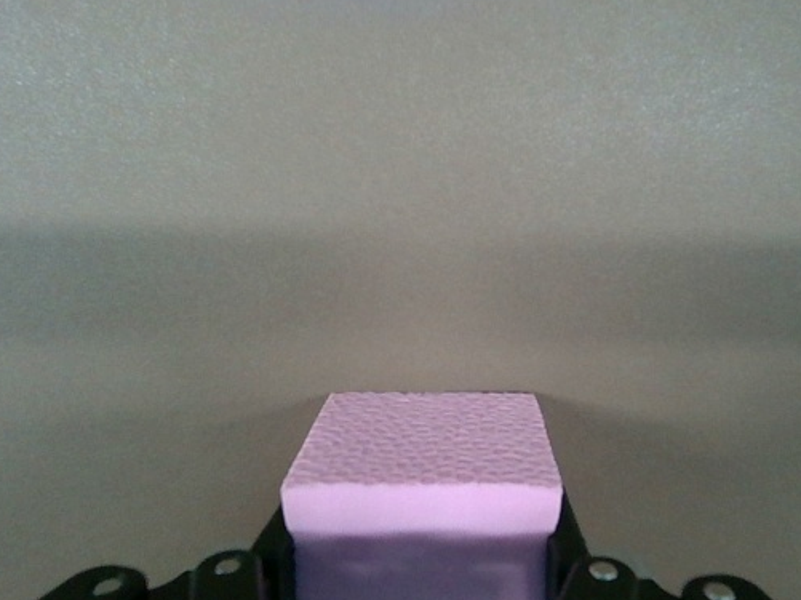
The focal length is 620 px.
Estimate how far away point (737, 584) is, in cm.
10.7
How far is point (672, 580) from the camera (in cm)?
19.4
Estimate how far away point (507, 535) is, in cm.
12.2
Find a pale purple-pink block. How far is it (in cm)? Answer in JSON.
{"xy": [422, 498], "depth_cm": 12.0}
